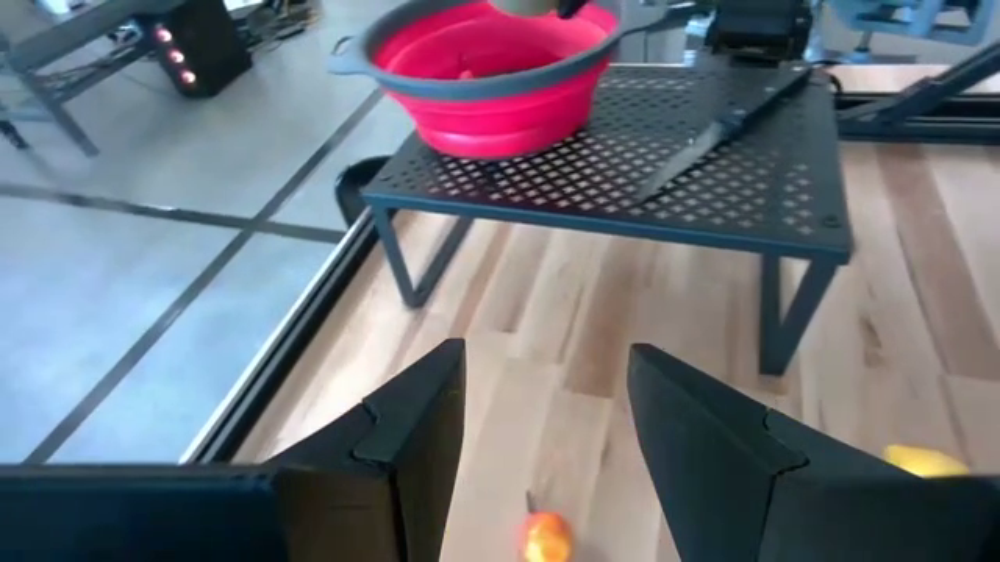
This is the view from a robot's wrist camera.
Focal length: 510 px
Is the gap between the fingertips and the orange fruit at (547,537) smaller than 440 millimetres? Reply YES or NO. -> YES.
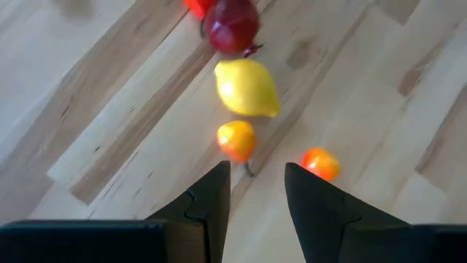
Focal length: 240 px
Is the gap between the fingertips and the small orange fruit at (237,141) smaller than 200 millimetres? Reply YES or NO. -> YES.
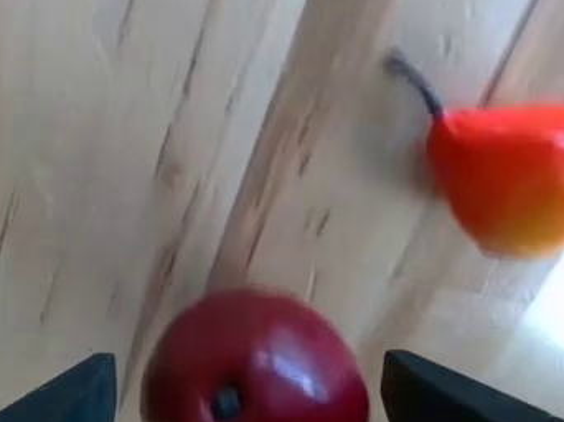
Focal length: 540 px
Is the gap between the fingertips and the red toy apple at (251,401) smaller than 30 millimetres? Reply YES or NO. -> YES.
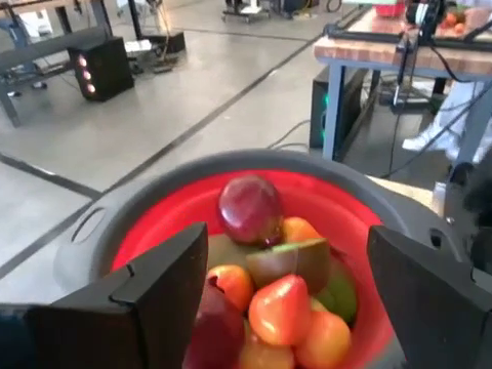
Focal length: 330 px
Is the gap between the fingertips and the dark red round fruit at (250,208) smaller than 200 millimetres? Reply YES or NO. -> YES.
